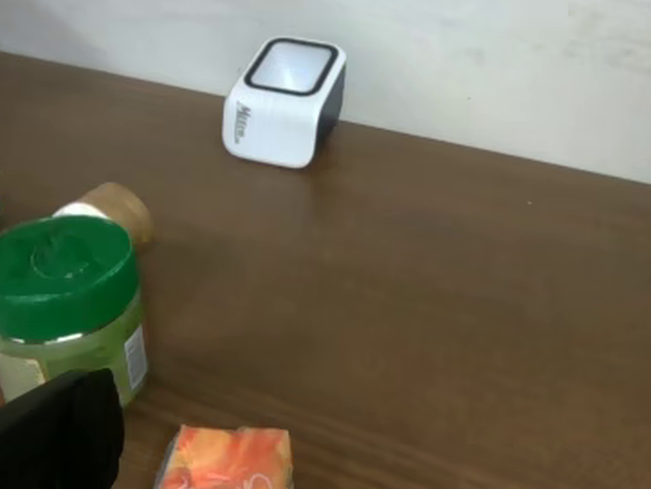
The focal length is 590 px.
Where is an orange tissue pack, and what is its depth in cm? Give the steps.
Pixel: (224, 477)
Edges: (163, 470), (291, 470)
Size in pixels = 291 - 163 = 128 px
Real size ~ 5.2 cm
Depth = focal length * real size / size in pixels = 590 * 5.2 / 128 = 24.0 cm
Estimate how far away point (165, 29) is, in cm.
67.5
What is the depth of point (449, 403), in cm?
32.1
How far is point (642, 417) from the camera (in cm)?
32.7
